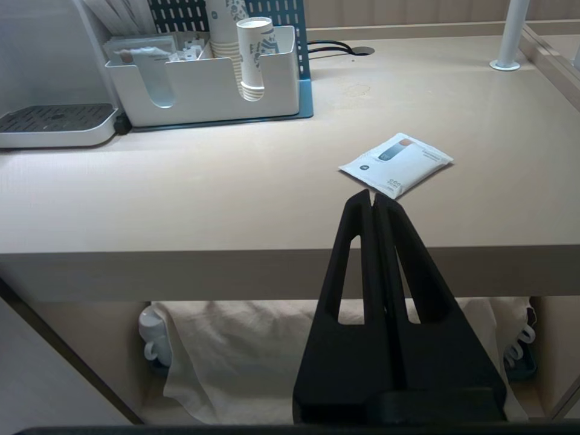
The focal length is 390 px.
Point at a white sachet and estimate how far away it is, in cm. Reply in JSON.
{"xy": [403, 161], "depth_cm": 54.6}
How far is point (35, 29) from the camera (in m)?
0.601
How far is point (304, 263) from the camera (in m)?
0.448
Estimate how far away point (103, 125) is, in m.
0.625
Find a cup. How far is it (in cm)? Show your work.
Position in the image: (258, 44)
Opposite edges: (240, 53), (278, 49)
Span in the image = sqrt((278 - 240)^2 + (53 - 49)^2) = 38 px
Actual span ≈ 5.9 cm
Distance = focal length * actual span / span in the image = 390 * 5.9 / 38 = 60.6 cm
